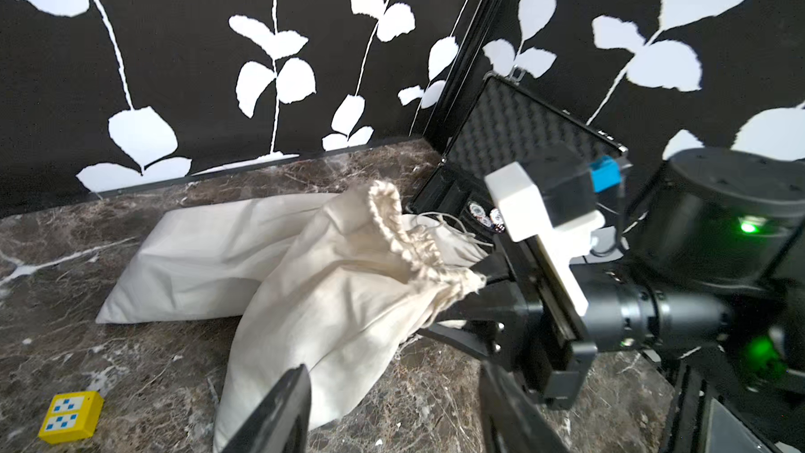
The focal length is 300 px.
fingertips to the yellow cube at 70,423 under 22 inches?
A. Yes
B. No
A.
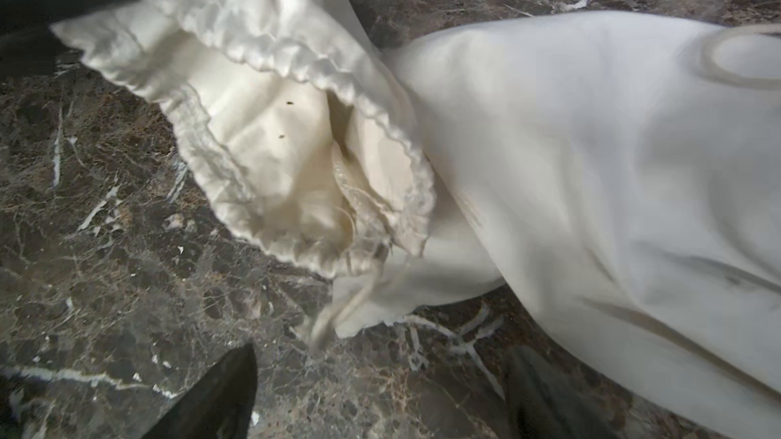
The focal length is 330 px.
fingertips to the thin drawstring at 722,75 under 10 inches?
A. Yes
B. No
A.
